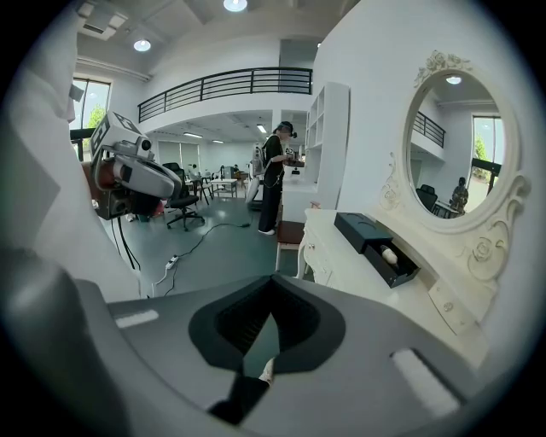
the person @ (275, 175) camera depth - 5.8 ft.
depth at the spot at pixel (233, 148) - 16.6 ft.
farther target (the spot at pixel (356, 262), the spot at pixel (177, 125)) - The spot at pixel (177, 125).
